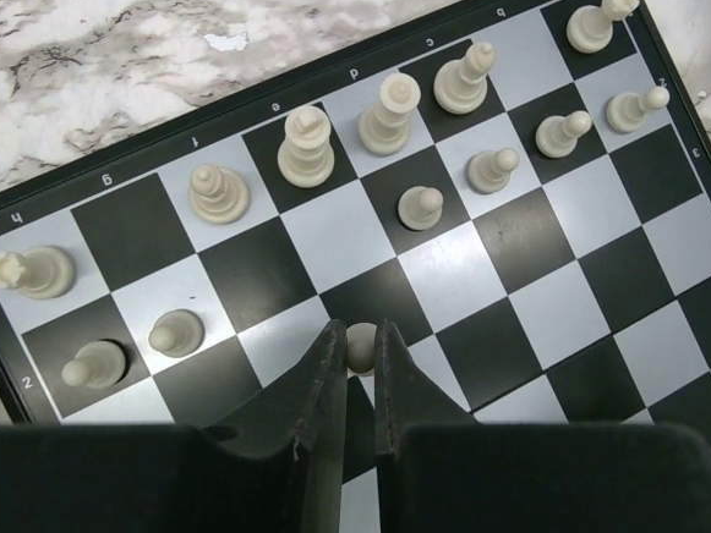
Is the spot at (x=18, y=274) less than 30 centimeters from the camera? Yes.
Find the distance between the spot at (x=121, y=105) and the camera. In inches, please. I'd estimate 8.1 inches.
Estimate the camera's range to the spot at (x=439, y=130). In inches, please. The spot at (x=439, y=130) sits about 7.8 inches away.
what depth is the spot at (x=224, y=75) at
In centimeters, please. About 21.0 centimeters from the camera.
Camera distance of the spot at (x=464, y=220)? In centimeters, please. About 19.7 centimeters.
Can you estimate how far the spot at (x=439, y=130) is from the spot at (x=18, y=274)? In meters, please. Close to 0.145 meters.
